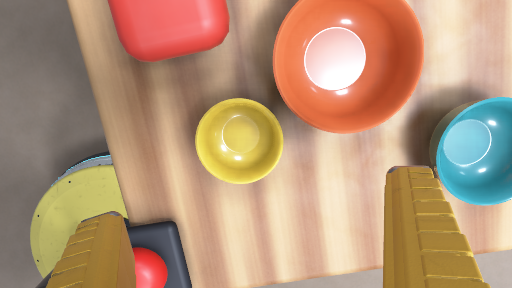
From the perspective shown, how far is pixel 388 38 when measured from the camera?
10.02 inches

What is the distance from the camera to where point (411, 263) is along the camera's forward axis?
8.9 cm

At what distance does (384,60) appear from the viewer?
262mm

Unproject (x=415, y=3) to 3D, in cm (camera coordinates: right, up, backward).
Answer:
(12.2, 10.8, -26.6)

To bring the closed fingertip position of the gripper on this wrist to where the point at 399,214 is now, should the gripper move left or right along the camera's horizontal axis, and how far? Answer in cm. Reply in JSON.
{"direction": "right", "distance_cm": 4.7}

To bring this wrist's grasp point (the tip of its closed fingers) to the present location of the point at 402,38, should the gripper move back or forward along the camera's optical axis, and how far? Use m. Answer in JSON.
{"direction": "forward", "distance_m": 0.076}

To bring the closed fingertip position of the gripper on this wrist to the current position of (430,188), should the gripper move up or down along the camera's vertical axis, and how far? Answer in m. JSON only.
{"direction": "up", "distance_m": 0.018}

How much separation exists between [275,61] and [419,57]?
0.312 feet

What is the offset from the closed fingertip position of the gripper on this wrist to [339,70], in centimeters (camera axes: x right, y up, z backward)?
(6.5, 9.2, -10.6)

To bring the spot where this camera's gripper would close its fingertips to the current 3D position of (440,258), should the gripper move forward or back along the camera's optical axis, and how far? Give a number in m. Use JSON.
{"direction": "back", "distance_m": 0.078}

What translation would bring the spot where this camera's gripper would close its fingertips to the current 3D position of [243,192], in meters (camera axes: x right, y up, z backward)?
(-0.011, -0.008, -0.138)

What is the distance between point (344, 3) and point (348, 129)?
0.091 metres

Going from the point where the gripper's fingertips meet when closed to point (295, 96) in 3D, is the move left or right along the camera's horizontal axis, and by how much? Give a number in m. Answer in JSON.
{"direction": "right", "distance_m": 0.029}

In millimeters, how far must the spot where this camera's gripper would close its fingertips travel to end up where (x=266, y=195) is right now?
140

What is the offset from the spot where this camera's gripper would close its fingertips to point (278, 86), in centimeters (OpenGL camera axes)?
(1.5, 7.3, -6.8)

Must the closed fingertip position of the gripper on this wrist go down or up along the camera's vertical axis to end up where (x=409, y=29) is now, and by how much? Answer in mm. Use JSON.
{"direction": "up", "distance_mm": 110}

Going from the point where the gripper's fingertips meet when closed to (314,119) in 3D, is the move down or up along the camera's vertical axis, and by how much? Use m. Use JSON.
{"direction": "up", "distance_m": 0.052}

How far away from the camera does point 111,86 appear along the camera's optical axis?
28.3cm

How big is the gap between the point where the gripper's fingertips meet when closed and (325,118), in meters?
0.117

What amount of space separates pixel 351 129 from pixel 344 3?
0.298 ft
